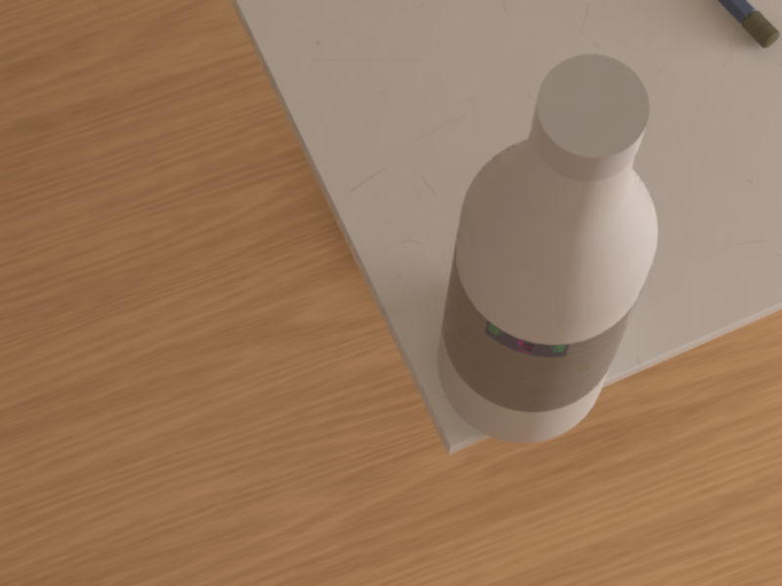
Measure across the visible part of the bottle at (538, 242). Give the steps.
Physical size ~ 5.8 cm
Endpoints: (461, 217), (645, 278)
Size in pixels = sqrt((645 - 461)**2 + (278 - 217)**2) = 194 px
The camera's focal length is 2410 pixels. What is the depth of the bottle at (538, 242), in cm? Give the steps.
Distance from the camera = focal length * physical size / size in pixels = 2410 * 5.8 / 194 = 72.1 cm
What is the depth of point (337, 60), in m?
0.892
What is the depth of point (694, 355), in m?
0.999
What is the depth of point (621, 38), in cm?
89.9
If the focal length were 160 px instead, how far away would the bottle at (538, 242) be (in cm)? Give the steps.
Distance from the camera = focal length * physical size / size in pixels = 160 * 5.8 / 194 = 4.8 cm
